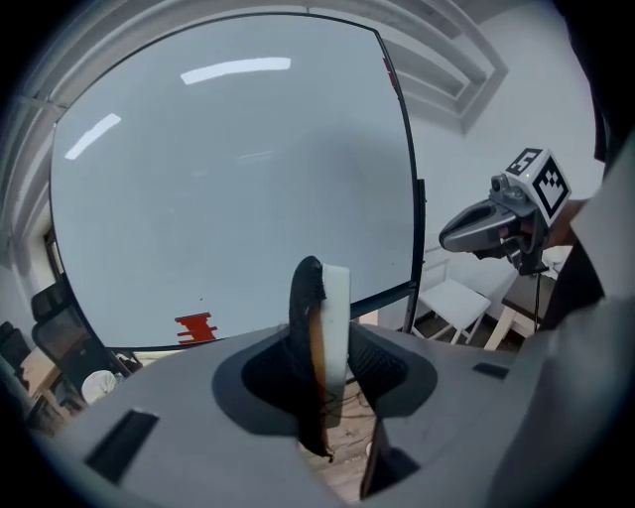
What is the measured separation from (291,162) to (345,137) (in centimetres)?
13.5

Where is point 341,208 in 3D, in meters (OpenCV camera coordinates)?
(0.045, -0.096, 0.316)

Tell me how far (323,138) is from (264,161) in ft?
0.43

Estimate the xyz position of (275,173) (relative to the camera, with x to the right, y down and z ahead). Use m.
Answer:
(-0.087, -0.153, 0.260)

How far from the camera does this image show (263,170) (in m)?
0.25

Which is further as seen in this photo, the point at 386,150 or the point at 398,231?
the point at 398,231

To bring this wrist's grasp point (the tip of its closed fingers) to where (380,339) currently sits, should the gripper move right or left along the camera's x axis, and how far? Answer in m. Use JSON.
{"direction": "right", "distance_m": 0.022}

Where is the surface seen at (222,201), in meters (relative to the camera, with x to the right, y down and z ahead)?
(-0.185, -0.096, 0.245)

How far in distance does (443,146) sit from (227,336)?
1.52 meters

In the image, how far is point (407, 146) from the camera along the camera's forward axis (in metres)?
0.32

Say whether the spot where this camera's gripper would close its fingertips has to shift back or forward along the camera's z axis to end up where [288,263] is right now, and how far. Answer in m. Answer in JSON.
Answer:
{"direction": "forward", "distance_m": 0.203}

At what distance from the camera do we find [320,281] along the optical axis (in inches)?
3.49

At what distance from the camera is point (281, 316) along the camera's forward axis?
342 millimetres

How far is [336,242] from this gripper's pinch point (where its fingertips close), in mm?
238

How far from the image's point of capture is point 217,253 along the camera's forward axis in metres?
0.27

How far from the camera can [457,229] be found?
0.564 ft

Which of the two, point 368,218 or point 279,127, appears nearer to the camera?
point 279,127

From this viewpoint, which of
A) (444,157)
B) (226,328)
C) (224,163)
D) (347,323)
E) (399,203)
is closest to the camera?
(347,323)

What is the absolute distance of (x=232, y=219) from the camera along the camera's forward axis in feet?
0.85

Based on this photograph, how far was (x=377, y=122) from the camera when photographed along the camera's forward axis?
0.28 meters

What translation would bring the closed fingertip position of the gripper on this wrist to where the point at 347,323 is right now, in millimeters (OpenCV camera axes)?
(8, -10, -25)

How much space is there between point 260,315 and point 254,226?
20.5 centimetres

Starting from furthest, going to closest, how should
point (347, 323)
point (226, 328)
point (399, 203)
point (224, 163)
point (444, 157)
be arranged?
point (444, 157) > point (399, 203) > point (226, 328) > point (224, 163) > point (347, 323)

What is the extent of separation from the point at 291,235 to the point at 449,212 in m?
1.20

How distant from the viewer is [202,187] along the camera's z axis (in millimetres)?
226

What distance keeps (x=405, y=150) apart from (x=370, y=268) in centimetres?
33.4
